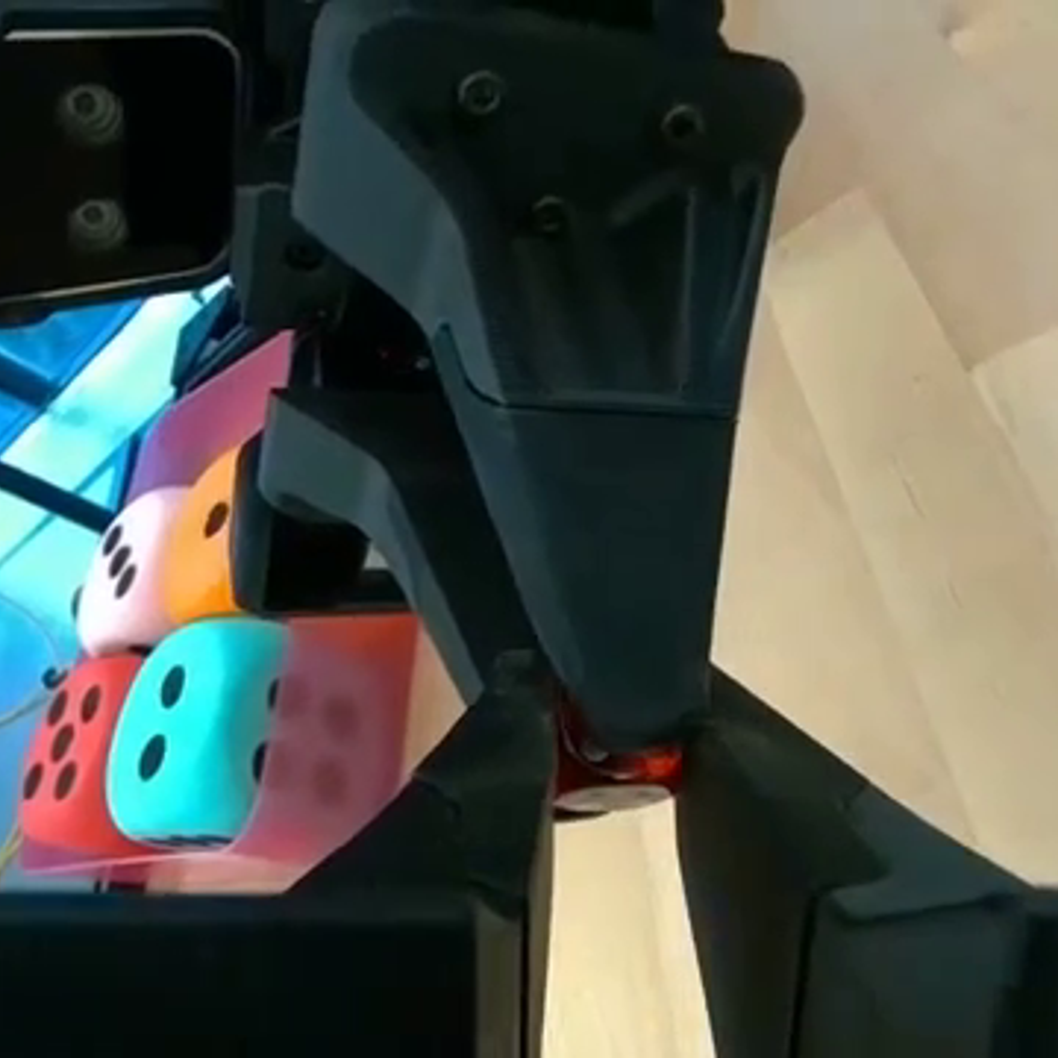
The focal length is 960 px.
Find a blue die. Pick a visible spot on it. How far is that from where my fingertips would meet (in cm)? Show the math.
Where the fingertips would meet: pixel (591, 704), depth ≈ 11.0 cm
Blue die: pixel (204, 692), depth ≈ 34.7 cm
Forward = object depth - fingertip depth = 34.7 - 11.0 = 23.7 cm
Right of the fingertips ≈ -11.9 cm
Down from the fingertips ≈ 3.7 cm
Total distance = √(forward² + right² + down²) = √(23.7² + (-11.9)² + 3.7²) = 26.8 cm
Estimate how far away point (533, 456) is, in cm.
10.6
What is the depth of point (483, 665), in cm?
12.8
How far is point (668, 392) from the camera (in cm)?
11.2
